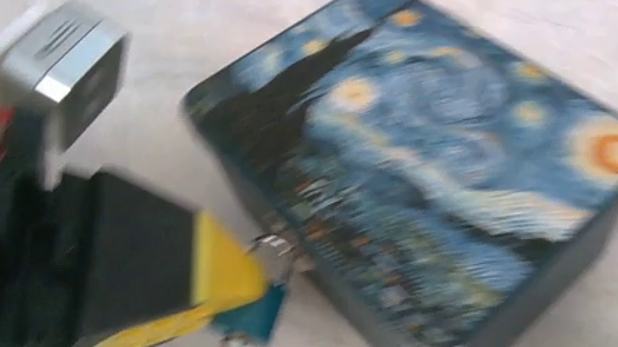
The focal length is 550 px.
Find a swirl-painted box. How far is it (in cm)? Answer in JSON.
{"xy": [423, 170], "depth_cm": 21.7}
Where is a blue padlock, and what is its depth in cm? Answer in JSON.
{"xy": [260, 308], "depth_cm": 21.0}
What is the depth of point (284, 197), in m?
0.219
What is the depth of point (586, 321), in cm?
25.5
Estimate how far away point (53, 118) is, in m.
0.192
